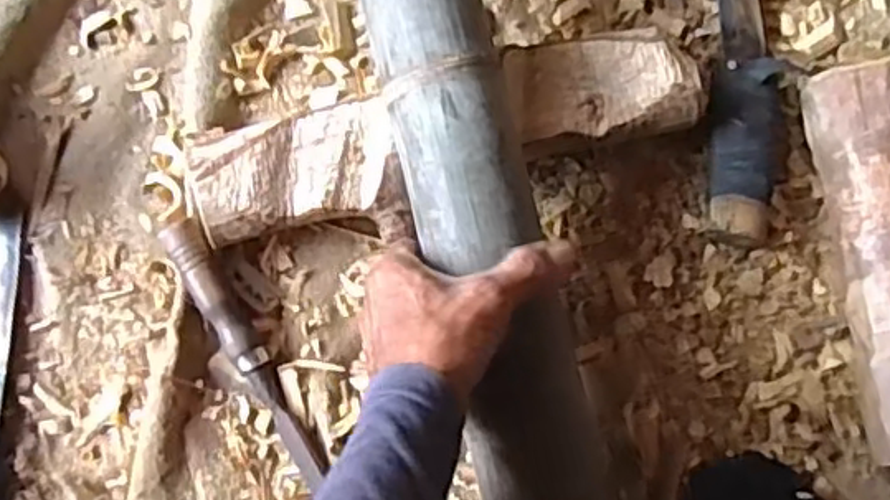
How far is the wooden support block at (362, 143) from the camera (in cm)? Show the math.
Endpoints: (191, 212), (694, 61)
Real size ≈ 34.5 cm
Size in pixels = √((694 − 191)² + (212 − 61)²) = 525 px
Focal length ≈ 950 px
Distance = focal length × real size ÷ size in pixels = 950 × 34.5 ÷ 525 = 62.4 cm
